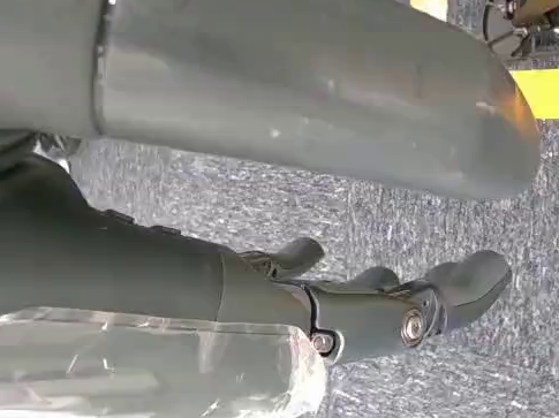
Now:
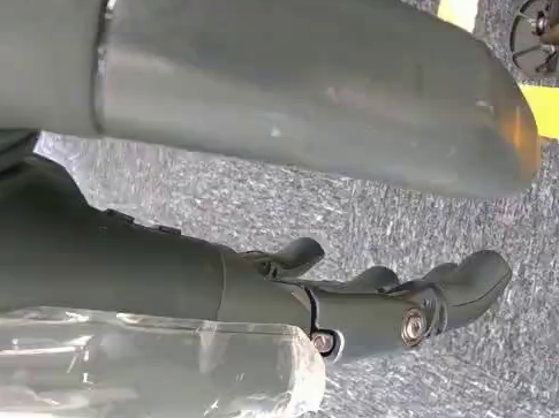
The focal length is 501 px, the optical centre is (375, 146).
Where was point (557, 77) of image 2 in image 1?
[533, 59]
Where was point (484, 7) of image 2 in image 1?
[454, 2]
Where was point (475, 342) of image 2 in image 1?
[490, 333]
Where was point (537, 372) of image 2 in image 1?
[556, 353]
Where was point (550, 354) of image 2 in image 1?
out of view
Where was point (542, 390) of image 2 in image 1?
out of view
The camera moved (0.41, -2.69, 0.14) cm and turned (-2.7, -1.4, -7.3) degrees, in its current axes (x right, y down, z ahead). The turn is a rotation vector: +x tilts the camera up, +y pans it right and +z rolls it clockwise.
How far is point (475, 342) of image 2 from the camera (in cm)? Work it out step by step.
Same point in image 1: (490, 333)
Lens distortion: small
With the camera's turn undone = (490, 333) rotated by (2.7, 1.4, 7.3) degrees = (478, 321)
Disparity in y = 321 - 342 = -21 px
Pixels from centre = 321 - 146 = 175 px
Depth = (focal length * move down - pixels from centre * move ahead) / disparity = (501 * (-2.69) - 175 * 0.14) / (-21) = (-1347.69 - 24.5) / (-21) = -1372.19 / (-21) = 65.3 cm
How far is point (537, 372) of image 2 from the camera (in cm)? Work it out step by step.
Same point in image 1: (556, 353)
Lens distortion: small
With the camera's turn undone = (556, 353) rotated by (2.7, 1.4, 7.3) degrees = (540, 349)
Disparity in y = 349 - 372 = -23 px
Pixels from centre = 349 - 146 = 203 px
Depth = (focal length * move down - pixels from centre * move ahead) / disparity = (501 * (-2.69) - 203 * 0.14) / (-23) = (-1347.69 - 28.42) / (-23) = -1376.11 / (-23) = 59.8 cm
